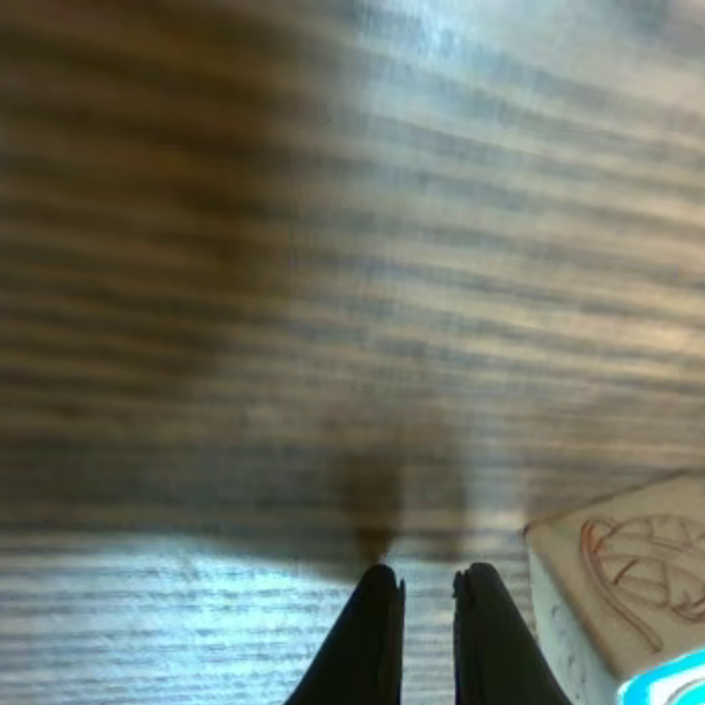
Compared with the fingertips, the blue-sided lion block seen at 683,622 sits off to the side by 0.034 m to the right.
